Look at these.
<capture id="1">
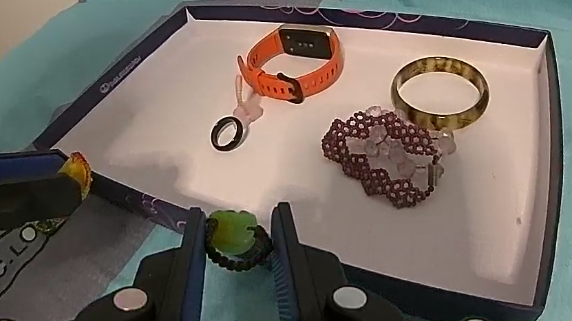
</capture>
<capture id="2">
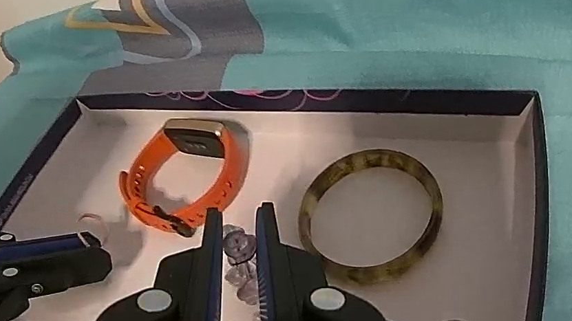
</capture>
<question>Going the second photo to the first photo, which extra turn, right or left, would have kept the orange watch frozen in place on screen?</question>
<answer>right</answer>
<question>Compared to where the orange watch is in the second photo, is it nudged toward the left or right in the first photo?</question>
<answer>right</answer>
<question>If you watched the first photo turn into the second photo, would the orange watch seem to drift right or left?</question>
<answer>left</answer>
